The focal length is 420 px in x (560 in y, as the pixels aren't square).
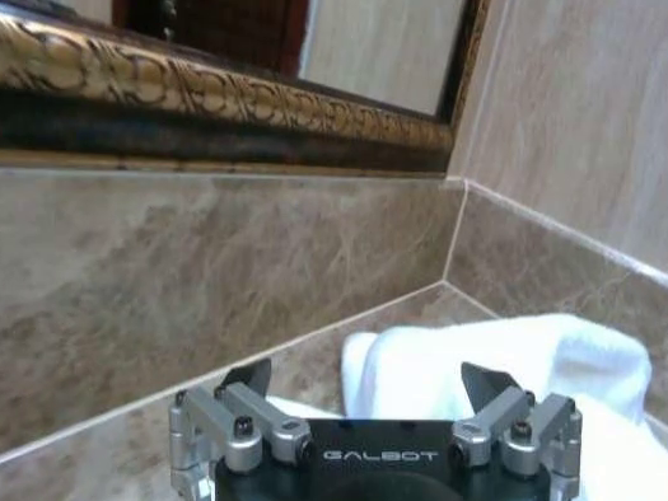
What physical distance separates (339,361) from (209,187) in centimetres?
17.9

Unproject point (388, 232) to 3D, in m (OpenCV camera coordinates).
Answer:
(0.061, -0.016, 0.459)

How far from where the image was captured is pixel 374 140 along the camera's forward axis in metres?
0.376

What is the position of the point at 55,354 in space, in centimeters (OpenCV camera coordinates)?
(-15.9, 4.4, 24.2)

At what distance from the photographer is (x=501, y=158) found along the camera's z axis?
564mm

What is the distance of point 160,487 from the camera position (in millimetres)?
246

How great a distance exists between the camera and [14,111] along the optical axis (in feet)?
0.614

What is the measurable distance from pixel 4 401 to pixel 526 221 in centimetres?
53.7

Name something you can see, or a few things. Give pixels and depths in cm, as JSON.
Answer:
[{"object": "towel", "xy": [531, 360], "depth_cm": 28.4}]

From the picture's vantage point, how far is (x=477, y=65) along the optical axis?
0.560m

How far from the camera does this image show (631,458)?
24.3 centimetres

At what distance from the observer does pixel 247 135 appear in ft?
0.916

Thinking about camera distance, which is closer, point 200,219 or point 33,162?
point 33,162

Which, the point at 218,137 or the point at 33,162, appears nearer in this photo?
the point at 33,162

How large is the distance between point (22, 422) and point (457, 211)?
19.76 inches

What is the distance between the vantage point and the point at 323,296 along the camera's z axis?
0.410 metres

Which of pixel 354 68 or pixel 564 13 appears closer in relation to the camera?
pixel 354 68

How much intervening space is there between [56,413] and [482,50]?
1.818ft
